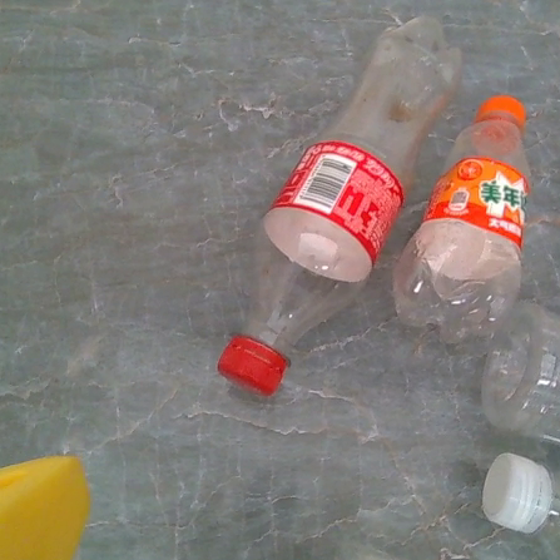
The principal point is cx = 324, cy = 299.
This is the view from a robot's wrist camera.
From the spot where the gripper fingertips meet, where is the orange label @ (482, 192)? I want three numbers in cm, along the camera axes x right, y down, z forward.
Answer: (8.0, -8.9, 15.8)
